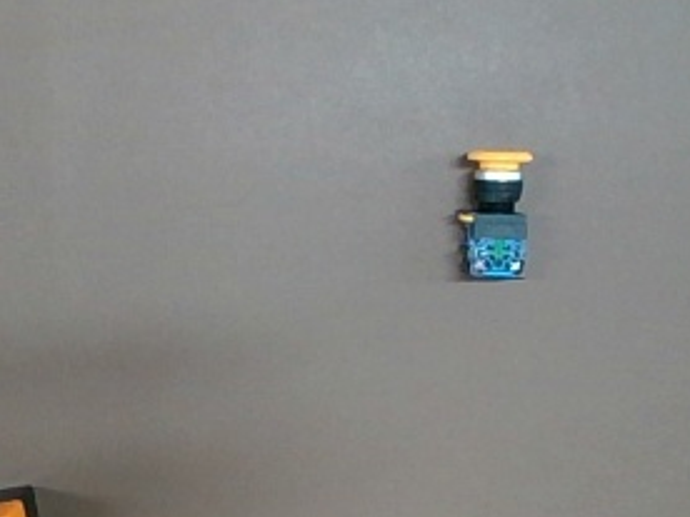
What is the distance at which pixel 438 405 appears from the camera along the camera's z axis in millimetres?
630

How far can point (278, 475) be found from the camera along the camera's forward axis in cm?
62.4

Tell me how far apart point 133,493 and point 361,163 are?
0.847 ft

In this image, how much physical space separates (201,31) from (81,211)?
134 millimetres

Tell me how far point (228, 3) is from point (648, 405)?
0.37 meters

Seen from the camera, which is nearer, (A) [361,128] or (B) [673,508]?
(A) [361,128]

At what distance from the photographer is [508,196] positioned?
59.6 centimetres

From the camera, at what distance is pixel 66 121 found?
592mm

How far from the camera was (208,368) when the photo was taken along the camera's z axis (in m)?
0.61

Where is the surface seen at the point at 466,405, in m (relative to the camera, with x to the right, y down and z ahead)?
(0.077, 0.095, 0.631)

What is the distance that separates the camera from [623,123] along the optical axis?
625 mm

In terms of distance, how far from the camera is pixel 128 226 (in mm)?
601

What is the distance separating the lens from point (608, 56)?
2.036 feet

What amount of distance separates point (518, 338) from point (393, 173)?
132mm

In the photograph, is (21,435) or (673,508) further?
(673,508)

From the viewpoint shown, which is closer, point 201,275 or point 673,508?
point 201,275

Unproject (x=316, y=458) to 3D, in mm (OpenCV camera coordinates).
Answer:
(-19, 130, 625)

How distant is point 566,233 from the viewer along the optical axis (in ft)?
2.06

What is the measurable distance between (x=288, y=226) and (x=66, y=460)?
0.689 ft

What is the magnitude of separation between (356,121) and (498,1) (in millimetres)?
113

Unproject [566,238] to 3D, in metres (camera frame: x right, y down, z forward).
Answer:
(0.138, -0.012, 0.628)
